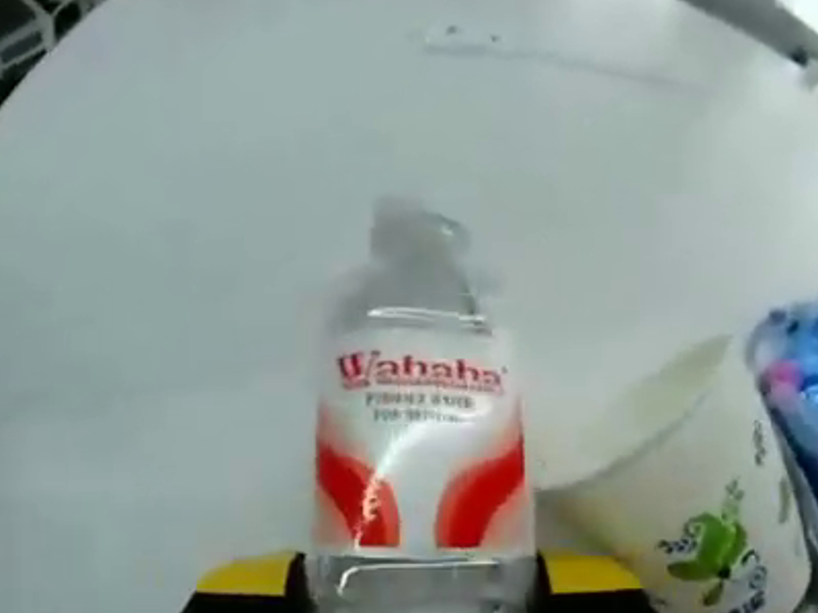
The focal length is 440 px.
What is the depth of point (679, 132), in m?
0.25
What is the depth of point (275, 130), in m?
0.21
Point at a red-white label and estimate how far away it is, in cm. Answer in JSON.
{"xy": [417, 435], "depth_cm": 9.1}
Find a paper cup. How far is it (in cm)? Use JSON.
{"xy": [681, 491], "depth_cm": 8.4}
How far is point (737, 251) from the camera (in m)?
0.20
